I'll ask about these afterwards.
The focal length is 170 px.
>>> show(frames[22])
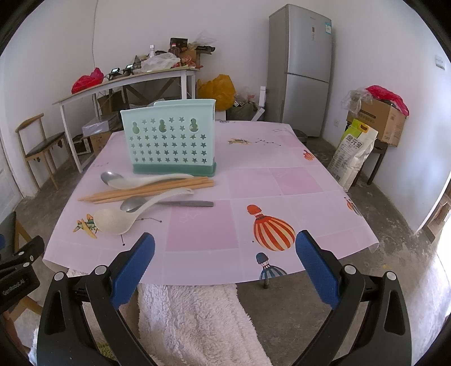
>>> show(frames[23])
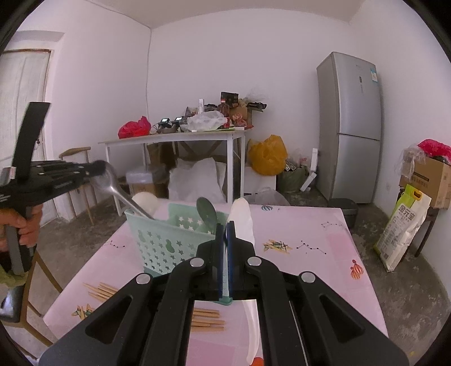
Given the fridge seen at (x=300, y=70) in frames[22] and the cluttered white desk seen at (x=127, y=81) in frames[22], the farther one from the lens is the fridge.
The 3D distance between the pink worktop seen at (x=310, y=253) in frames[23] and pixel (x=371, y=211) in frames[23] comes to 1723 mm.
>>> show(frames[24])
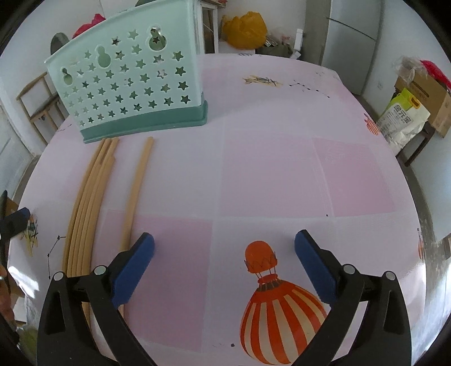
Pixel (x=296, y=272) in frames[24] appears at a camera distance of 99 mm.
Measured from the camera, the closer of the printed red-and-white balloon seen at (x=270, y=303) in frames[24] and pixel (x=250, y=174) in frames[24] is the printed red-and-white balloon seen at (x=270, y=303) in frames[24].
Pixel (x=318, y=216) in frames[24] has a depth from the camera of 121 mm.
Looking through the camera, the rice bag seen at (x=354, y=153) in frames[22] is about 934 mm away.
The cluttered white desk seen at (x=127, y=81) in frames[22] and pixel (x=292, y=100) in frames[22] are 1582 mm apart.
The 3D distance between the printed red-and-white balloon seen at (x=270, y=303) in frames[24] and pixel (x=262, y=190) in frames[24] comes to 86 mm.
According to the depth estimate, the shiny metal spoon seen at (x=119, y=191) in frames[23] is 235 mm from the camera.
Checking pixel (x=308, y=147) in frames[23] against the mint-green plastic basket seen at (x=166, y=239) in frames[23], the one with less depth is the mint-green plastic basket seen at (x=166, y=239) in frames[23].
